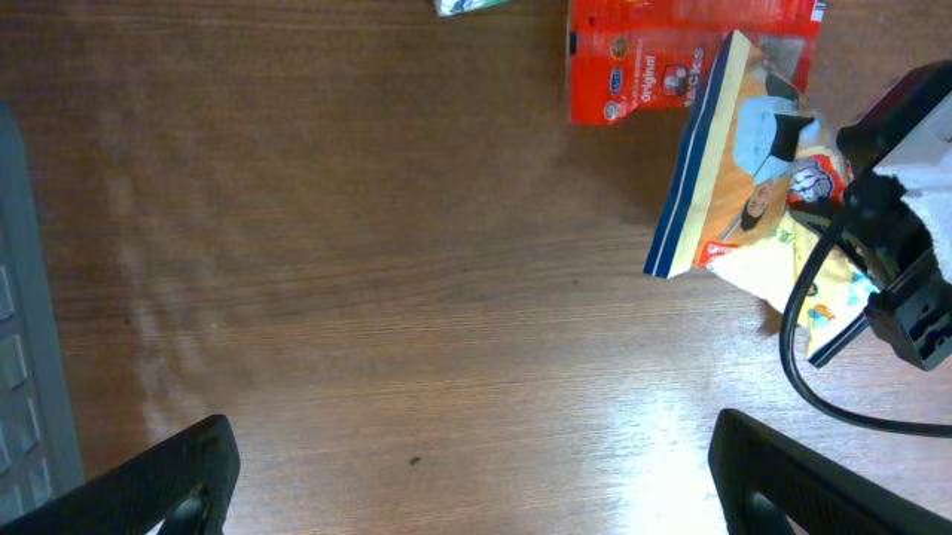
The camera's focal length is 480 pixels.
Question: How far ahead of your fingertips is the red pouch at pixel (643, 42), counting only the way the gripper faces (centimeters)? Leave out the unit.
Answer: 22.7

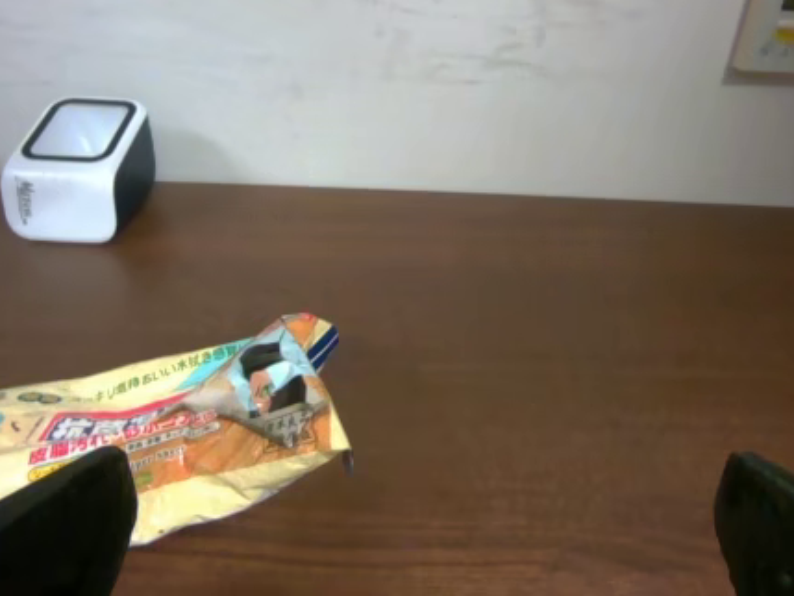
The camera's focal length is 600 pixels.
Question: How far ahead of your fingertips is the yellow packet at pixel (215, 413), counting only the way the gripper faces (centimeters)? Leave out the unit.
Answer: 14.1

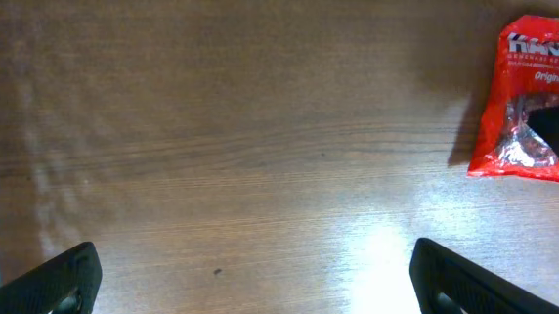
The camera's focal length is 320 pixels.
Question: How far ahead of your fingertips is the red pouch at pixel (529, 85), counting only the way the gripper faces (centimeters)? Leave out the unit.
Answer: 23.2

